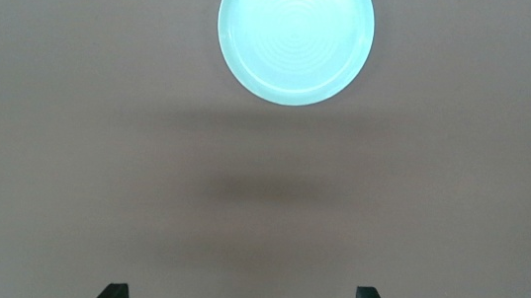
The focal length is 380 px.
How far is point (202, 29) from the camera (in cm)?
46.9
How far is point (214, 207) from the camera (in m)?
0.54
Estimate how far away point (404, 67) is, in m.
0.47
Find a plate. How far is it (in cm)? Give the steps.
Location: (296, 16)
Edge pixels: (218, 24), (374, 24)
Size in pixels = 374 - 218 = 156 px
Actual size ≈ 18.4 cm
Distance = focal length * actual size / size in pixels = 380 * 18.4 / 156 = 44.8 cm
